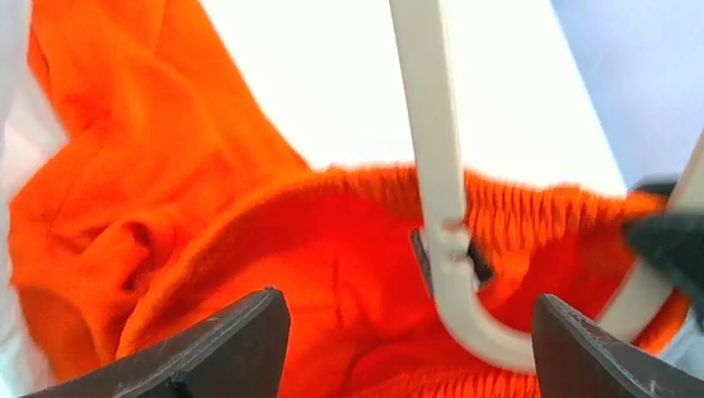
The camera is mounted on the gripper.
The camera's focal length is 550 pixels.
Quick one: the spot at [88, 136] or the spot at [394, 123], which is farther out from the camera? Reply in plain English.
It's the spot at [394, 123].
how far away is the spot at [492, 384] from the camera in this shot
Reply in plain English.
0.236 meters from the camera.
Can you tell if the spot at [173, 186] is closer to the camera than the spot at [486, 136]? Answer yes or no.
yes
The spot at [442, 125] and the spot at [520, 88]: which is further from the camera? Reply in plain English.
Looks like the spot at [520, 88].
Length of the straight line joining the spot at [394, 123] and the spot at [88, 136]? Reply in plain English.
Roughly 0.233 meters.
How far apart are the spot at [173, 186] and the spot at [442, 125] in real space, point to point? Reply in plain English.
Just about 0.213 meters.
